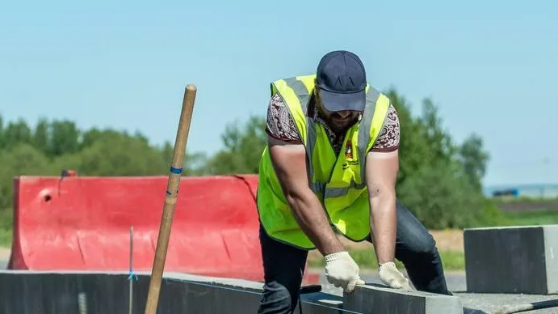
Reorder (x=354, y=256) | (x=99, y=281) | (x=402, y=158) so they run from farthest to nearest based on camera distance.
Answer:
(x=402, y=158)
(x=354, y=256)
(x=99, y=281)

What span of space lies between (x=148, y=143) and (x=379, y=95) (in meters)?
62.0

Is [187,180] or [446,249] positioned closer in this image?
[187,180]

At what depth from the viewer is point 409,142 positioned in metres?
63.8

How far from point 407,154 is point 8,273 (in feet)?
175

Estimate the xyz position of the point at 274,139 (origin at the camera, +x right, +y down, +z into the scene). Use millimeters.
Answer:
(-24, -86, 6073)

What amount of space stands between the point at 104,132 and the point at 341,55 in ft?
241

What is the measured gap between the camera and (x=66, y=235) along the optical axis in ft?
42.5

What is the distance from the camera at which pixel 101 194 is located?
13049 millimetres

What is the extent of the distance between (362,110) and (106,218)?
7472mm

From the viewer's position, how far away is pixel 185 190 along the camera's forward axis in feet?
42.6

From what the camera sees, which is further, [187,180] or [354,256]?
[354,256]

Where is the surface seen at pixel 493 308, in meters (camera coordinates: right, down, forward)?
(1.63, 1.15, 9.15)

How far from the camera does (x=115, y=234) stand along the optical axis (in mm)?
12951

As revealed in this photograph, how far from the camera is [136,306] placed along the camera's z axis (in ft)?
31.3

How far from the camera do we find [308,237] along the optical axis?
6276 mm

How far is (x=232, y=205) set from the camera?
12917 mm

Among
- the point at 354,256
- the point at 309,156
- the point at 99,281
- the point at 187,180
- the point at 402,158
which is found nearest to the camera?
the point at 309,156

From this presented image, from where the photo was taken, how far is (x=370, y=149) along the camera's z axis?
6182 millimetres

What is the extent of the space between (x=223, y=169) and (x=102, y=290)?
54018 mm

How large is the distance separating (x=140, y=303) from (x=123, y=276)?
0.34m

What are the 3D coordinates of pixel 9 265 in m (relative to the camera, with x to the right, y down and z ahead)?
(-2.94, 1.18, 13.30)
